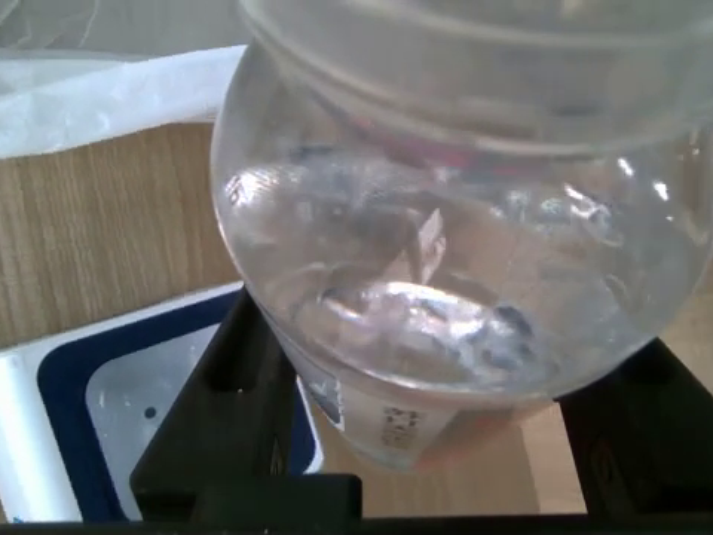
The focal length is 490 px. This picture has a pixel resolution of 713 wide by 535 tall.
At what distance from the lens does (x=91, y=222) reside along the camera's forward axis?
251mm

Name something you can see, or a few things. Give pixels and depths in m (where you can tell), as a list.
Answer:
- scanner (92,431): 0.183 m
- bottle (462,253)

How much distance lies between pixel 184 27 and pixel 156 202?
112 mm

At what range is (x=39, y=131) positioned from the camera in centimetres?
19.4

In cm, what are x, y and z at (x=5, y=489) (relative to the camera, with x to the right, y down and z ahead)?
(-13.9, 8.8, 19.7)

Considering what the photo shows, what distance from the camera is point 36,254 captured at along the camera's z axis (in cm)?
23.3

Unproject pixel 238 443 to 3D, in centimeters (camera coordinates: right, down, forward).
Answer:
(-1.8, 2.7, 7.4)

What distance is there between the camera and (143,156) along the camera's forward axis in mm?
274

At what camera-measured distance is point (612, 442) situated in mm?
78

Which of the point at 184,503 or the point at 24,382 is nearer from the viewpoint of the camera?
the point at 184,503

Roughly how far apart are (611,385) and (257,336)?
6.3 cm

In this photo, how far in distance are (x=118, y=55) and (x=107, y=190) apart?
76mm

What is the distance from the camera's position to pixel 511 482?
1.446ft

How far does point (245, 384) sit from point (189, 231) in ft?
0.71

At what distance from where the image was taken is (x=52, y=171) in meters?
0.24

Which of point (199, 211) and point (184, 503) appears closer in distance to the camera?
point (184, 503)

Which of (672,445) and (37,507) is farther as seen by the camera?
(37,507)

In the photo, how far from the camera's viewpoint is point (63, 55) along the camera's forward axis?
0.25 metres
